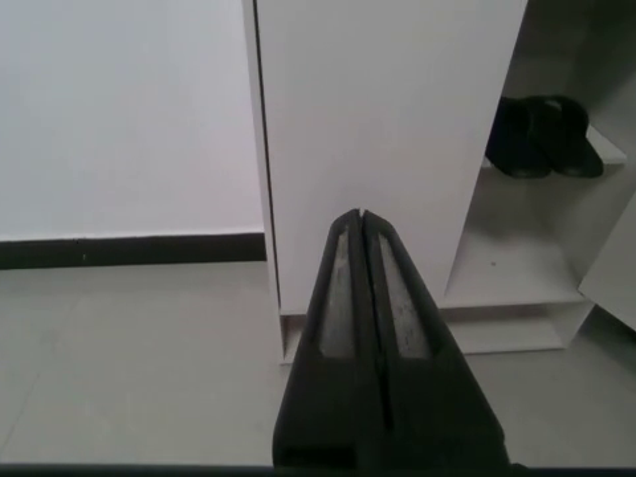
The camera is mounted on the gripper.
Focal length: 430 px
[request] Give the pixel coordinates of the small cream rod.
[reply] Small cream rod not visible.
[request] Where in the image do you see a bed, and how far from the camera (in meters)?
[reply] Not in the image.
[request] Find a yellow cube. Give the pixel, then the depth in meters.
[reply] Can't see any yellow cube.
